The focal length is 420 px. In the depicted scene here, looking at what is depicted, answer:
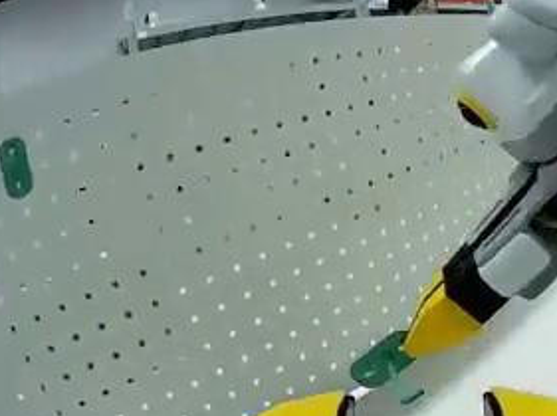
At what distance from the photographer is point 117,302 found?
0.318 metres

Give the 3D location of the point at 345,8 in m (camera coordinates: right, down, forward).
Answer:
(0.382, -1.325, 2.556)

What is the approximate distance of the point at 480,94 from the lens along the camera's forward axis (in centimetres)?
17.1

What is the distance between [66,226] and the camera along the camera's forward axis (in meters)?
0.303

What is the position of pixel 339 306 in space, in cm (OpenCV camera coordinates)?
(5.7, 9.5, 39.5)

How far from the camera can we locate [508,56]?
158mm

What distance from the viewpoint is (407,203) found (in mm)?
424

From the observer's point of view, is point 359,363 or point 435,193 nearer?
point 359,363

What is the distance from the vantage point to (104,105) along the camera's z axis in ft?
1.021

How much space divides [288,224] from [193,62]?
16.4 centimetres

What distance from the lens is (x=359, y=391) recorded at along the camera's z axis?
40.3 cm

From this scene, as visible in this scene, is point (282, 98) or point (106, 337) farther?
point (282, 98)

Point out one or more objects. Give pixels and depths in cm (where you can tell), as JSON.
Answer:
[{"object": "green hooks", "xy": [12, 169]}, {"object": "pegboard", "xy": [224, 228], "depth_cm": 35.3}]

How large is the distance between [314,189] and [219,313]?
0.141 m

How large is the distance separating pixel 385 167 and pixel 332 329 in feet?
0.561

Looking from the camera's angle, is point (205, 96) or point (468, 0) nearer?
point (205, 96)

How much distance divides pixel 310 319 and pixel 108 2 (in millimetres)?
2929

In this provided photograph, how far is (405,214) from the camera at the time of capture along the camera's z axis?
0.424 m
